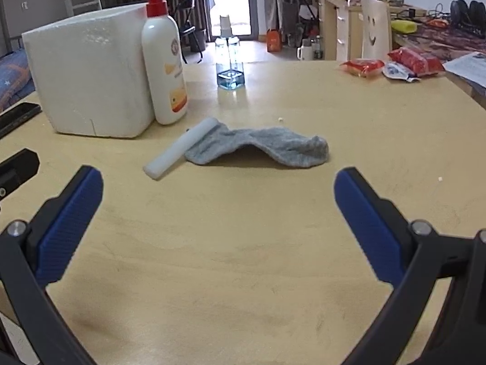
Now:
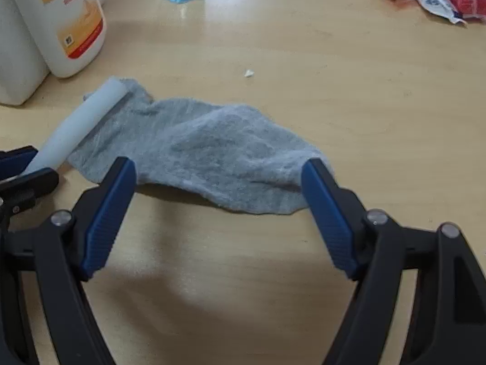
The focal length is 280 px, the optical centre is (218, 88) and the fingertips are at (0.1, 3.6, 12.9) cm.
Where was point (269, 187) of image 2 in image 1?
[297, 153]
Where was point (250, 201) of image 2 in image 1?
[289, 159]
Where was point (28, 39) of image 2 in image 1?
[147, 96]
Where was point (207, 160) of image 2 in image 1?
[265, 143]
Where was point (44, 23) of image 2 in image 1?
[164, 85]
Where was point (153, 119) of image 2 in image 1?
[233, 137]
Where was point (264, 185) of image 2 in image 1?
[294, 151]
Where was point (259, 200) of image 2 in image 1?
[293, 159]
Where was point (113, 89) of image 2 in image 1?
[210, 122]
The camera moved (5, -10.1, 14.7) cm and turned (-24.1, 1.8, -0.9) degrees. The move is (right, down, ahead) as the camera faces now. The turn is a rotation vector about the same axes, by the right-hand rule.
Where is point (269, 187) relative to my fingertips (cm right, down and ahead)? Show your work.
Same point in image 1: (297, 153)
Lens distortion: small
Corrected for the turn = (297, 153) rotated by (24.1, -1.8, 0.9) degrees = (287, 35)
Disparity in y = 35 - 187 = -152 px
Pixels from centre = 35 - 88 = -53 px
Depth = (focal length * move down - pixels from centre * move ahead) / disparity = (280 * (-10.1) - (-53) * 14.7) / (-152) = (-2828 - (-779.1)) / (-152) = -2048.9 / (-152) = 13.5 cm
Right of the camera ~ 2.6 cm
Down from the camera ~ 5.1 cm
From the fingertips = (right, down, depth) - fingertips = (2.6, 5.1, 13.5) - (0.1, 3.6, 12.9) = (2.5, 1.5, 0.6) cm
Between the fingers? maybe
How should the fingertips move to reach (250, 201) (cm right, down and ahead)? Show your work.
Same point in image 1: (289, 159)
Lens distortion: small
Corrected for the turn = (289, 159) rotated by (24.1, -1.8, 0.9) degrees = (278, 40)
Disparity in y = 40 - 201 = -161 px
Pixels from centre = 40 - 88 = -48 px
Depth = (focal length * move down - pixels from centre * move ahead) / disparity = (280 * (-10.1) - (-48) * 14.7) / (-161) = (-2828 - (-705.6)) / (-161) = -2122.4 / (-161) = 13.2 cm
Right of the camera ~ 1.6 cm
Down from the camera ~ 5.7 cm
From the fingertips = (right, down, depth) - fingertips = (1.6, 5.7, 13.2) - (0.1, 3.6, 12.9) = (1.5, 2.1, 0.3) cm
Between the fingers? no
